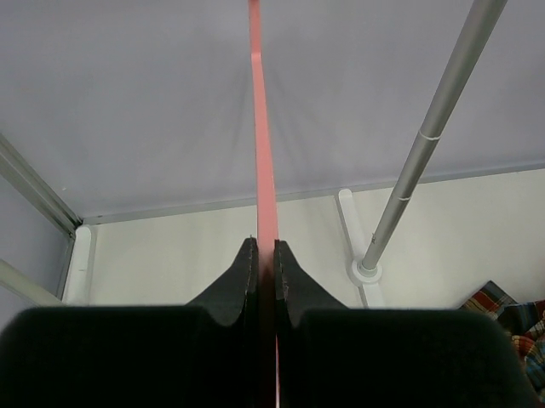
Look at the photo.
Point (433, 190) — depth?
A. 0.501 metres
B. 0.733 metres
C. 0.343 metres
B. 0.733 metres
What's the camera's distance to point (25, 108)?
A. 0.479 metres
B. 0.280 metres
A. 0.479 metres
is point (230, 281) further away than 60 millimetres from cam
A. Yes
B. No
A. Yes
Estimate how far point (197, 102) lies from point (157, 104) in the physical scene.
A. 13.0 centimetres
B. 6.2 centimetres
B. 6.2 centimetres
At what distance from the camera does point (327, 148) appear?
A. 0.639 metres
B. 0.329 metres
A. 0.639 metres
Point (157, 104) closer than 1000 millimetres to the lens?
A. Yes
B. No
A. Yes
